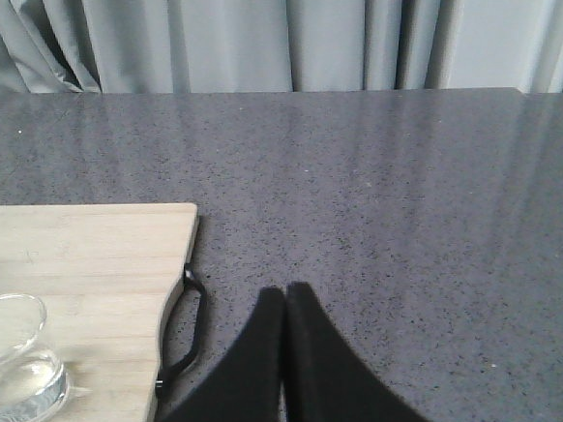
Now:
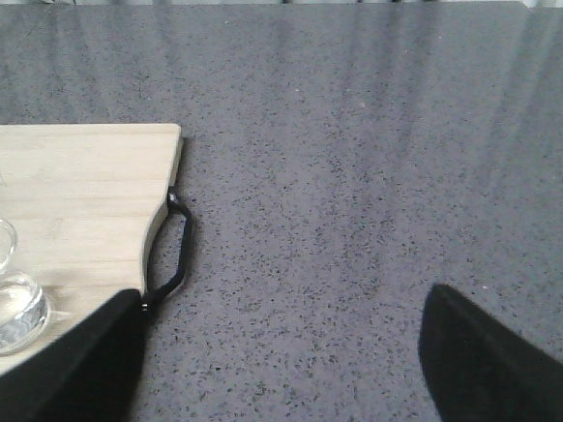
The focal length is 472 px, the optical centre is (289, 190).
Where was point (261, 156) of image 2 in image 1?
[273, 233]
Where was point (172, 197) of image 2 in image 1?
[188, 274]
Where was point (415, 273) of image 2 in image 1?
[424, 351]
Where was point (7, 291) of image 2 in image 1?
[30, 367]
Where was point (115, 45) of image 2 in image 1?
[138, 130]
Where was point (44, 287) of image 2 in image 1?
[66, 363]
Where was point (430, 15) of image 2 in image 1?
[431, 102]
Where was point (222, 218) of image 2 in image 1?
[236, 294]
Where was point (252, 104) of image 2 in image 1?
[265, 183]
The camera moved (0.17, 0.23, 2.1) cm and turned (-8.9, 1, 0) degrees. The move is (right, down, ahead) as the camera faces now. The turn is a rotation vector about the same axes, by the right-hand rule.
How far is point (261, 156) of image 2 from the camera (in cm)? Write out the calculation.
In image 1: (273, 233)
Lens distortion: small
With the camera's turn undone = (273, 233) rotated by (8.9, -1, 0) degrees = (265, 160)
Parallax in x = 265 − 261 = 4 px, too small to triangulate
Estimated depth ≈ 42.1 cm
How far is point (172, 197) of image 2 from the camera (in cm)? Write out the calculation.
In image 1: (188, 274)
Lens distortion: small
With the camera's turn undone = (188, 274) rotated by (8.9, -1, 0) degrees = (181, 200)
Parallax in x = 181 − 172 = 9 px, too small to triangulate
Estimated depth ≈ 35.8 cm
